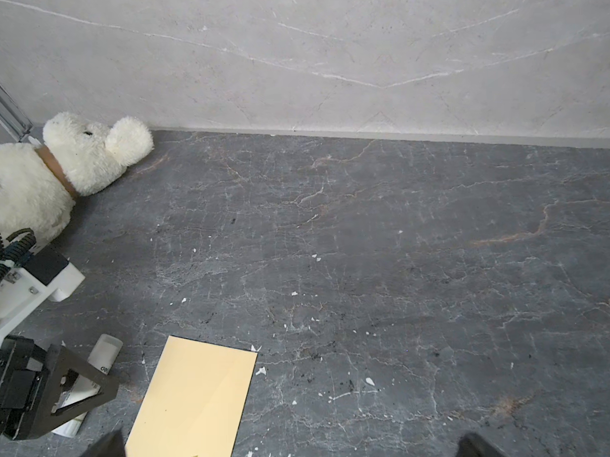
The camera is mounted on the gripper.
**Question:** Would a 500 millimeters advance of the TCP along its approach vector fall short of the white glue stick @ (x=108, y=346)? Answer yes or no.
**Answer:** No.

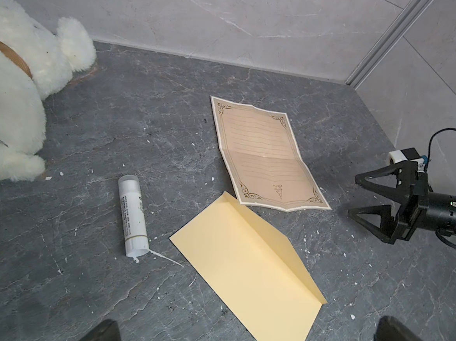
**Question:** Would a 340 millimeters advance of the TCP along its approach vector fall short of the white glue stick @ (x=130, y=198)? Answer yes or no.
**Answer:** No.

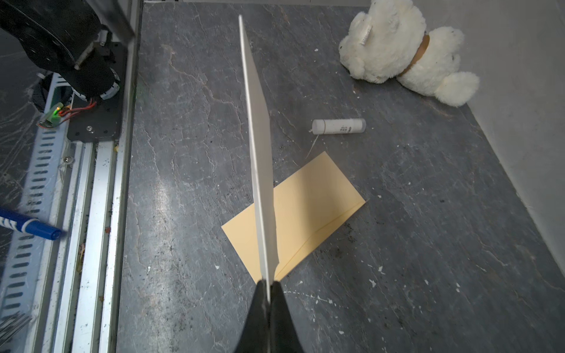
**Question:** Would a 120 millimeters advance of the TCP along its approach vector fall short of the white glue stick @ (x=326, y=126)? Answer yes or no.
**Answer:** Yes.

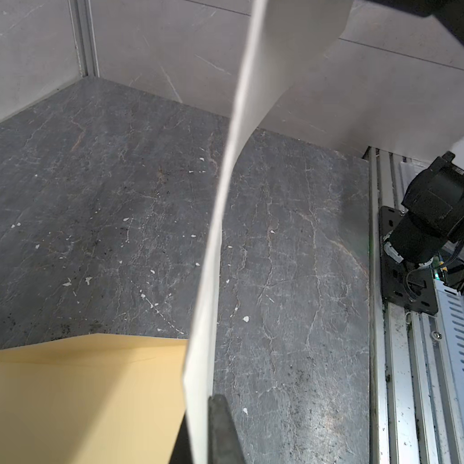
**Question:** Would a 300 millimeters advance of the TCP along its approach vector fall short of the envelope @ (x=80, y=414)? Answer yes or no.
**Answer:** No.

